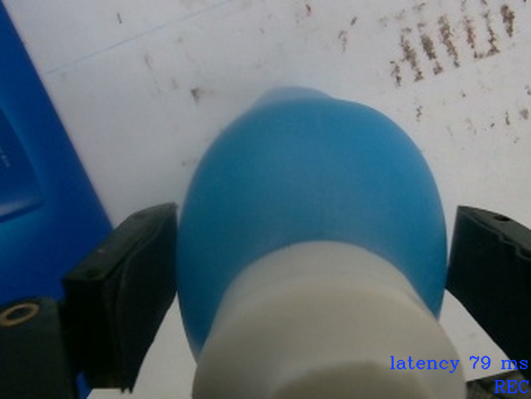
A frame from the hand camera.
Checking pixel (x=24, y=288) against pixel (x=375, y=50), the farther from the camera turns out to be pixel (x=375, y=50).
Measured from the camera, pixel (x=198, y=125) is 22 centimetres away.
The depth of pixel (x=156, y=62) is 21 centimetres.
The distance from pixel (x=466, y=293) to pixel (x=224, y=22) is 18 centimetres.
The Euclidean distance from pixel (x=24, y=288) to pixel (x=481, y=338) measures 28 centimetres.
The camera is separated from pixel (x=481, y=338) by 25 centimetres.
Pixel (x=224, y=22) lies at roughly 20 centimetres from the camera.
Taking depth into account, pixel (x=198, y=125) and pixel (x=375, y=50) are 11 centimetres apart.
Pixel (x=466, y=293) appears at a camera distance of 9 centimetres.
